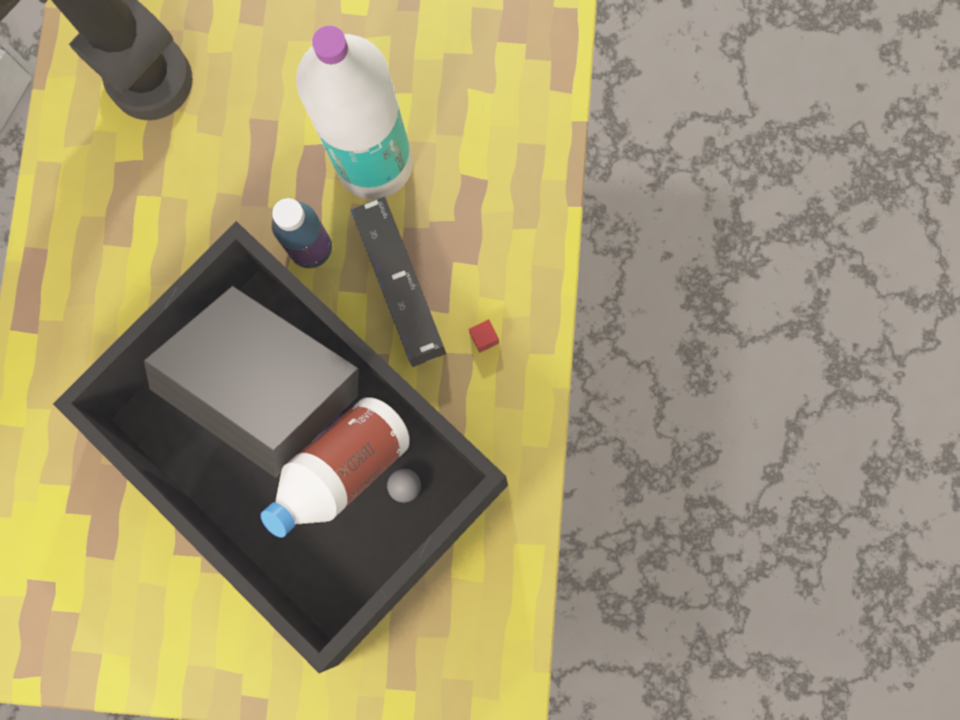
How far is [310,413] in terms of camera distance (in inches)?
45.10

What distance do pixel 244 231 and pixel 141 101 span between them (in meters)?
0.244

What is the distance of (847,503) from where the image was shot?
203.8cm

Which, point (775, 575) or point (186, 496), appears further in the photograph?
point (775, 575)

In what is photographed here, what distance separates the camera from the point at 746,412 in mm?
2073

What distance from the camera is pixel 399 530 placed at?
129.2cm

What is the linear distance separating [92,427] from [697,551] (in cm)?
114.7

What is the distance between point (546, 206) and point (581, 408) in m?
0.784

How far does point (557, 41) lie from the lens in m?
1.388

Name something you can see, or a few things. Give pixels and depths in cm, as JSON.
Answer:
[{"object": "block", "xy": [484, 335], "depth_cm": 130.4}, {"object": "ball", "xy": [404, 485], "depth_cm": 126.5}]

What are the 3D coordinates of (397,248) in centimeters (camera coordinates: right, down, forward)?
(-8.9, -12.0, 130.5)

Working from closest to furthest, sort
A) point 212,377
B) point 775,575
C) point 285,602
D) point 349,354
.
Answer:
point 212,377 → point 285,602 → point 349,354 → point 775,575

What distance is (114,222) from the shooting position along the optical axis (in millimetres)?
1371

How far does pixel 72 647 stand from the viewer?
50.68 inches

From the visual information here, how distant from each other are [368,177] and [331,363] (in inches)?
8.92

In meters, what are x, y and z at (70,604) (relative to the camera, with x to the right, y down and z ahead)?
(-0.438, 0.262, 1.296)

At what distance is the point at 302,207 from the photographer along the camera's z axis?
4.111 ft
